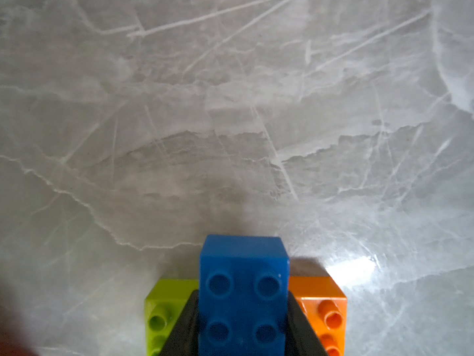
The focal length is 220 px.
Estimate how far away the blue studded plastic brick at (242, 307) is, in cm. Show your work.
True size ≈ 3.0 cm
Edge pixels: (199, 306), (286, 309)
Apparent size = √((286 − 199)² + (309 − 306)²) = 87 px
Distance = focal length × true size ÷ apparent size = 220 × 3.0 ÷ 87 = 7.6 cm
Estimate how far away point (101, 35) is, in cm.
11.4
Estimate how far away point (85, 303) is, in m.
0.126
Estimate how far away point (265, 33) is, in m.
0.114
